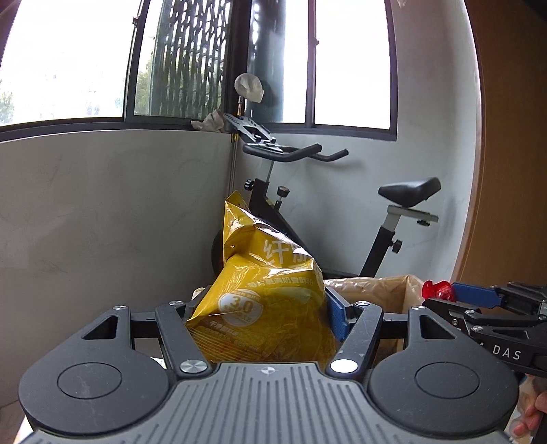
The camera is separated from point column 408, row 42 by 92.1 cm.
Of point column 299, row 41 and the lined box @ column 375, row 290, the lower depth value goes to the lined box @ column 375, row 290.
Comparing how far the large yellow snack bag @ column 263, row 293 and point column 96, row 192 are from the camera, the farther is point column 96, row 192.
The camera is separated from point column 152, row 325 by 8.8 cm.
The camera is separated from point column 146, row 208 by 104.4 cm.
